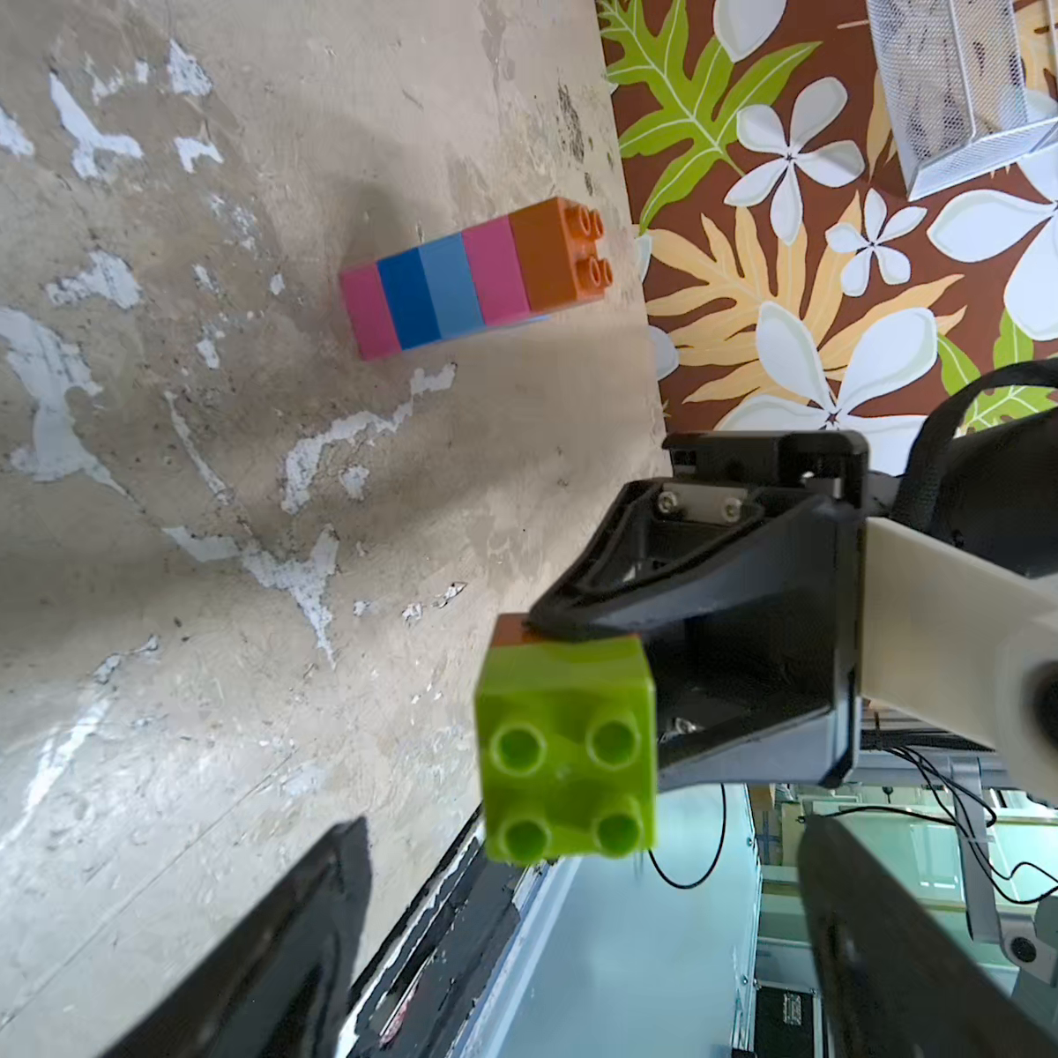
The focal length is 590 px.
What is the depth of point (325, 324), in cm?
22.4
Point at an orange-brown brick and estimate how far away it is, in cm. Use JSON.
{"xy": [555, 229], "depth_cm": 19.9}
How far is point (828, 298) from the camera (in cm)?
67.8
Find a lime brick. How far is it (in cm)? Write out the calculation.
Location: (567, 747)
Opposite edges: (479, 757), (655, 743)
Apparent span = √((655 - 479)² + (757 - 743)²) = 177 px
Physical span ≈ 3.0 cm
Depth = focal length × physical span / apparent span = 590 × 3.0 / 177 = 10.0 cm
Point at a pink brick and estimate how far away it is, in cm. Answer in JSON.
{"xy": [490, 248], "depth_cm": 20.9}
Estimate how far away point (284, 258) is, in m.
0.208
